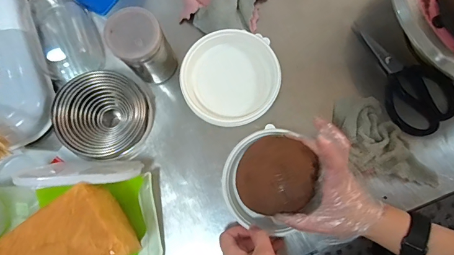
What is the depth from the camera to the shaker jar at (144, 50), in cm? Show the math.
Edges: (115, 11), (166, 81)
Actual size across the line of sight: about 11.8 cm
Apparent size = sqrt((166 - 115)^2 + (81 - 11)^2) = 87 px
Focal length: about 350 px
Depth = focal length * actual size / apparent size = 350 * 11.8 / 87 = 47.5 cm
